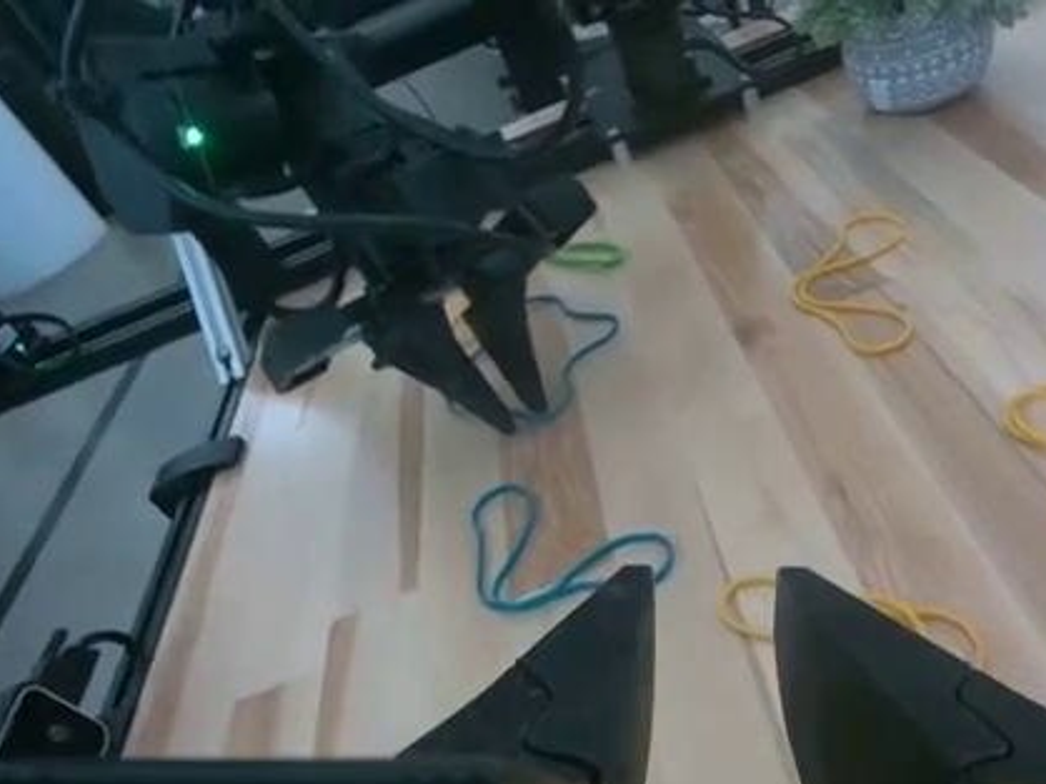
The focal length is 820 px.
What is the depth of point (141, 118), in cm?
31.7
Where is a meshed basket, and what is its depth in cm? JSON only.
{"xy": [917, 63], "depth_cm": 49.9}
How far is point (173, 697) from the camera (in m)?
0.366
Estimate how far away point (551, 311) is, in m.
0.503
